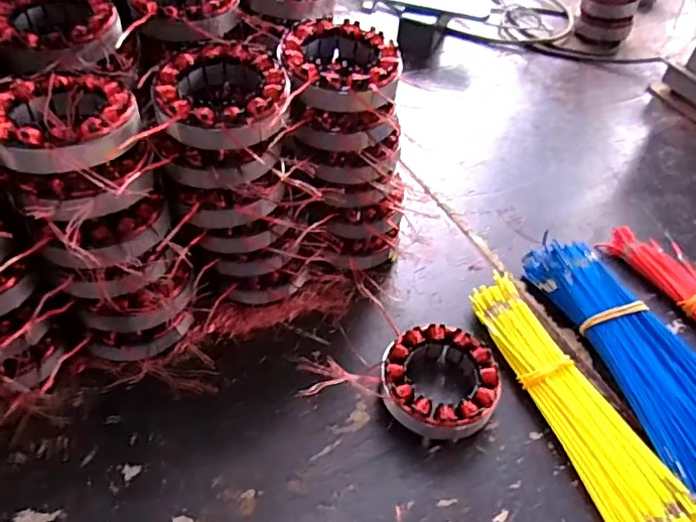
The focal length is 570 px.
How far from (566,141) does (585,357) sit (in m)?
0.335

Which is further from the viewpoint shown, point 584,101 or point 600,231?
point 584,101

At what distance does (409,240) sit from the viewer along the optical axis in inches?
21.55

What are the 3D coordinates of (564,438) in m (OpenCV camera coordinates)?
(0.158, 0.130, 0.407)

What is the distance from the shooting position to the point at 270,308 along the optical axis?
483 millimetres

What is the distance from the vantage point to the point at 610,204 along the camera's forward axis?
24.63 inches

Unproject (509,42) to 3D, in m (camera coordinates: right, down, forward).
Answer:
(0.252, -0.340, 0.887)

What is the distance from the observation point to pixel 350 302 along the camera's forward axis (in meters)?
0.490

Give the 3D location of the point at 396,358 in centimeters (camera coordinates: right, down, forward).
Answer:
(3.7, 7.4, 42.8)

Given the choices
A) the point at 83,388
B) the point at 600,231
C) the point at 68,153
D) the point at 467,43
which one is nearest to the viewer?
the point at 68,153

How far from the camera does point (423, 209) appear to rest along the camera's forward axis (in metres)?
0.577

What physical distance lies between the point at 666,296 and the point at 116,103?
0.483m

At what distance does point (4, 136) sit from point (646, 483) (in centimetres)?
45.7

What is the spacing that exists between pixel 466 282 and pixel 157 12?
342 mm

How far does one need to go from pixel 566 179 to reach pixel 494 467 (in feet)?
1.246

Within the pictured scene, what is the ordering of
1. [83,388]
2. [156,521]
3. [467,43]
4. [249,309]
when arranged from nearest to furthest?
[156,521] < [83,388] < [249,309] < [467,43]

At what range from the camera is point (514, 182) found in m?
0.627

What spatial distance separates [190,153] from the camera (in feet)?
1.213

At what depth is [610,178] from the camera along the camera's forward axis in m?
0.658

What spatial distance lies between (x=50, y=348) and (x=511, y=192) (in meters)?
0.463

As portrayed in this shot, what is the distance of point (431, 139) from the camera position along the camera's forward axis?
669 millimetres

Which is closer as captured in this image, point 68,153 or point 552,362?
point 68,153

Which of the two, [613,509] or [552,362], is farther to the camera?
[552,362]
